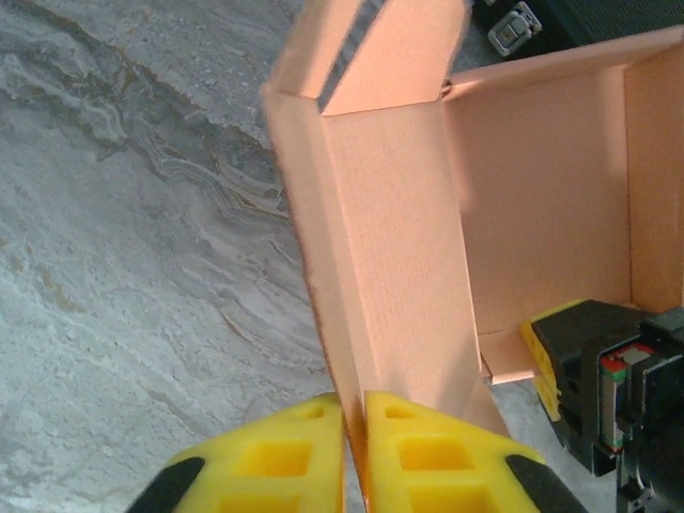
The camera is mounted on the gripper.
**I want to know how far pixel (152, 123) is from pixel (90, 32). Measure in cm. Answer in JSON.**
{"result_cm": 6.6}

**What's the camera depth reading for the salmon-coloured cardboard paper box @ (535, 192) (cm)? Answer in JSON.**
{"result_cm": 23.2}

